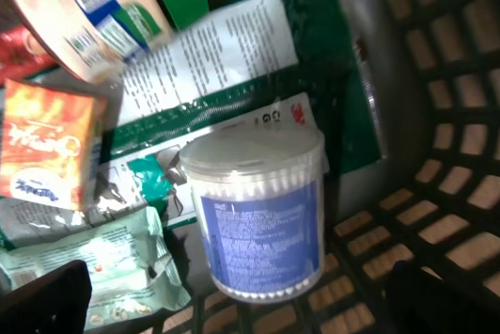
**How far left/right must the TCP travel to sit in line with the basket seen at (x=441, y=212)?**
0.116 meters to the right.

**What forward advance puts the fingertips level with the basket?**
0.074 meters.

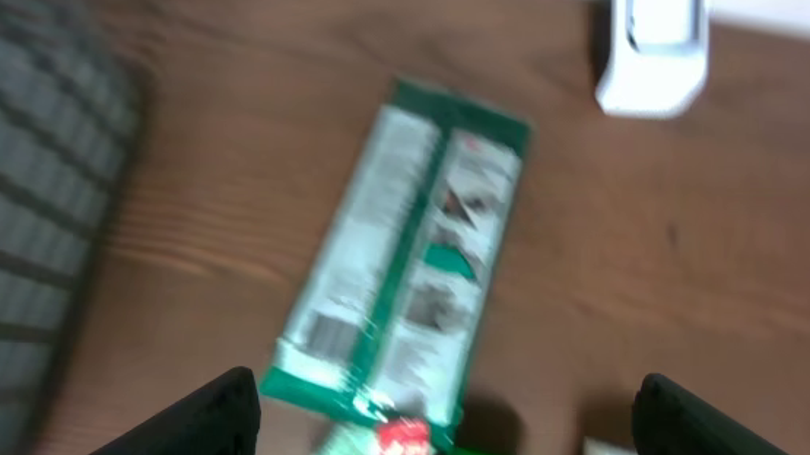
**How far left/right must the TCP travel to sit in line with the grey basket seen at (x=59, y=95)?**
0.231 meters to the left.

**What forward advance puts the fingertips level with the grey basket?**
0.214 meters.

